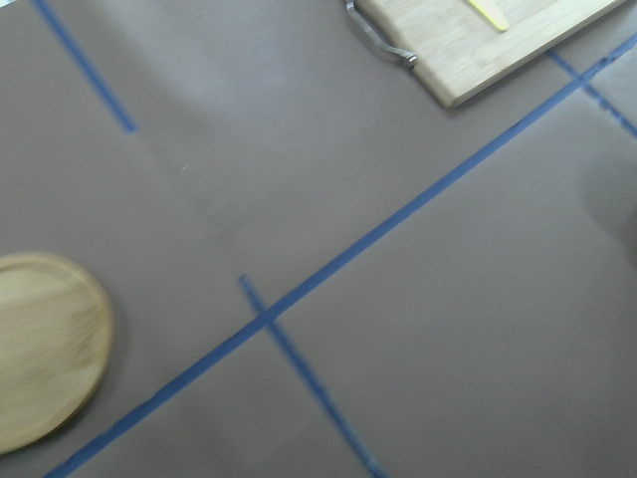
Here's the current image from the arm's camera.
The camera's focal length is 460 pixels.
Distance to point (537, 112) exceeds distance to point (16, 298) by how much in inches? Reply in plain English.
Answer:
My estimate is 4.5 inches.
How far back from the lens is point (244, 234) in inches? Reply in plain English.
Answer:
Close to 15.4 inches.
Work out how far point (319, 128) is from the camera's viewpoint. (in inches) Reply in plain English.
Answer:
Close to 17.1 inches.
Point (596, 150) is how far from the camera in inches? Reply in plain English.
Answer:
Depth: 17.8 inches.
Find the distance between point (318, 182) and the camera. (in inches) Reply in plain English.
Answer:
Looks like 16.3 inches.
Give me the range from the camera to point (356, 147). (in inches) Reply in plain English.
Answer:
It's roughly 16.9 inches from the lens.
